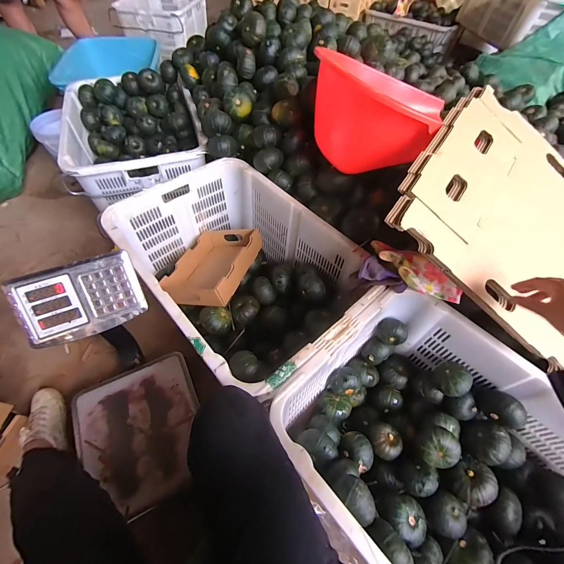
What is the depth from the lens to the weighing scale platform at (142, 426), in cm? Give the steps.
Edge pixels: (111, 378), (163, 500)
Physical size across the view ≈ 33.4 cm
Size in the image = sqrt((163 - 111)^2 + (500 - 378)^2) = 133 px
Focal length ≈ 290 px
Depth = focal length * physical size / size in the image = 290 * 33.4 / 133 = 72.8 cm
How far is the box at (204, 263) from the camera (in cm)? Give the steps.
Edge pixels: (250, 229), (183, 305)
Physical size across the view ≈ 34.0 cm
Size in the image = sqrt((250 - 183)^2 + (305 - 229)^2) = 101 px
Depth = focal length * physical size / size in the image = 290 * 34.0 / 101 = 97.6 cm
